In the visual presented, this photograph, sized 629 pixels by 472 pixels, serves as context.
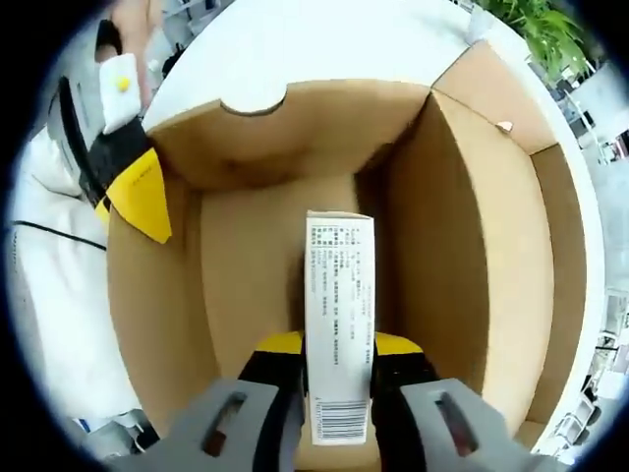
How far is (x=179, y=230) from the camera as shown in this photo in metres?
0.113

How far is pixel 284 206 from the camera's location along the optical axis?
0.484ft

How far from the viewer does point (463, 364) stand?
0.066m

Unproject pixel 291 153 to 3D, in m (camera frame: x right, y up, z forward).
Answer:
(-0.022, 0.047, 0.106)

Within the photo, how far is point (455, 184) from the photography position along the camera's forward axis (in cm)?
7.1

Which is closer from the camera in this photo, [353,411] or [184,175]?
[353,411]

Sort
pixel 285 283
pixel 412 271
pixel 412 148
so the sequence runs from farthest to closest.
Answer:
pixel 285 283
pixel 412 271
pixel 412 148

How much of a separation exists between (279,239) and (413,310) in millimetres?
102

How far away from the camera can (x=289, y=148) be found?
10.0 cm

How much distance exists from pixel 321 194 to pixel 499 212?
0.117 m

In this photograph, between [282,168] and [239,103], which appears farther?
[282,168]

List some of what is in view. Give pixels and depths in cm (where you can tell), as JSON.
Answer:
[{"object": "green plant", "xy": [541, 34]}, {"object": "small white printed carton", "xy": [339, 324], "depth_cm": 7.9}]

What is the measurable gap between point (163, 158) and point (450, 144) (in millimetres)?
141

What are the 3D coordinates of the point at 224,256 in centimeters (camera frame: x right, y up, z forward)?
(-8.0, -1.2, 14.0)

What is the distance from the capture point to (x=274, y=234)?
144mm

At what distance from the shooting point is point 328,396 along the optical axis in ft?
0.240

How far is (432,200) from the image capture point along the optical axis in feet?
0.292

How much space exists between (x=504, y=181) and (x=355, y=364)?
0.112 m
